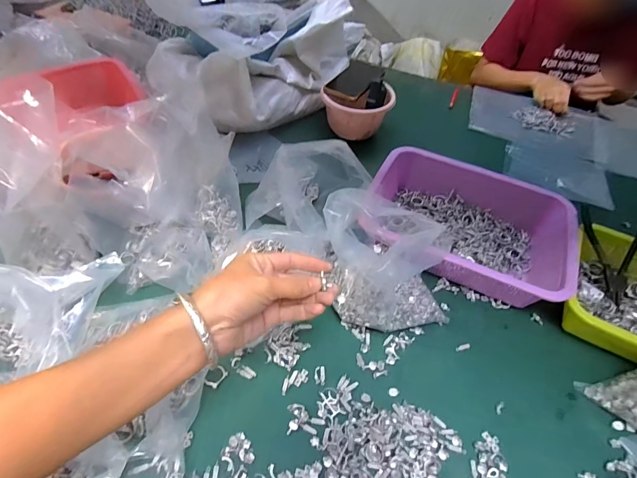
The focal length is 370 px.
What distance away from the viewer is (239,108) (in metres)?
0.707

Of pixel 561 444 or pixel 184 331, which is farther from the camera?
pixel 561 444

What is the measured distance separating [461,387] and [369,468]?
0.155 metres

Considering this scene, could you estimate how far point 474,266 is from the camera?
0.546 m

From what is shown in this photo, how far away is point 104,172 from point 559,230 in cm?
65.8

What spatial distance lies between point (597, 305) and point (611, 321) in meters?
0.028

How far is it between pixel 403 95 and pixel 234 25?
438mm

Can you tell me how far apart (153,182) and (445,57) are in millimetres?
1287

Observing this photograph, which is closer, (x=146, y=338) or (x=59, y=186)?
(x=146, y=338)

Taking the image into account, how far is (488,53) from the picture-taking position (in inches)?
42.63

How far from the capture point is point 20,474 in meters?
0.219

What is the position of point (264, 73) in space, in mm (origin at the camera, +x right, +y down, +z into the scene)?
(-105, -321, 715)

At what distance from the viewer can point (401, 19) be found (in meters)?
1.832

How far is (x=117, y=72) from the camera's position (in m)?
0.709

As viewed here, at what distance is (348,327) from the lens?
0.502 metres

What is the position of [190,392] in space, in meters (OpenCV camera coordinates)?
(-0.145, 0.173, 0.416)

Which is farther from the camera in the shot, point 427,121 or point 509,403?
point 427,121

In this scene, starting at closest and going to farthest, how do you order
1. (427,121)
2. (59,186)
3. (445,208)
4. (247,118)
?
(59,186)
(445,208)
(247,118)
(427,121)

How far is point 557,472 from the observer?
0.408 meters

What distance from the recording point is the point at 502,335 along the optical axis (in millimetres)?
512

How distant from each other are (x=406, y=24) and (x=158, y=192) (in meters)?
1.762

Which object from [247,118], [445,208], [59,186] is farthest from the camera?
[247,118]

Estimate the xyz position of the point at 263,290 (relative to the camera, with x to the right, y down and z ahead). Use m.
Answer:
(-0.043, 0.040, 0.284)
